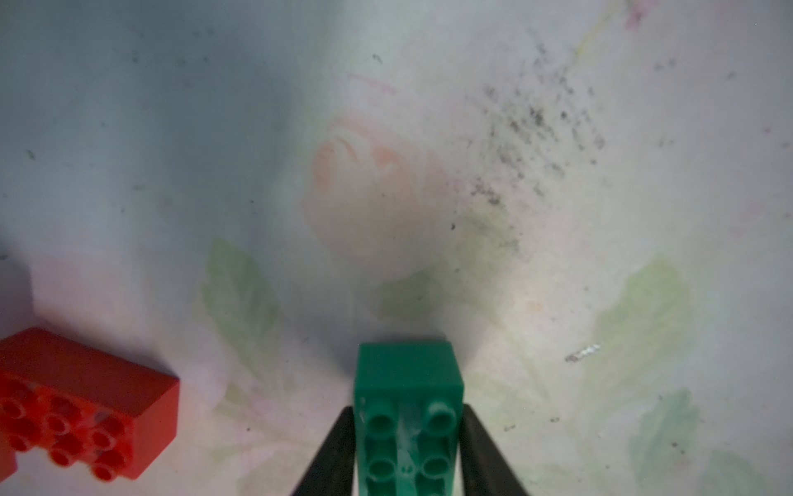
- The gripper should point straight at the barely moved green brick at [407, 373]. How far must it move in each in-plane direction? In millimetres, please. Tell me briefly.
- 2 millimeters right and 22 millimeters up.
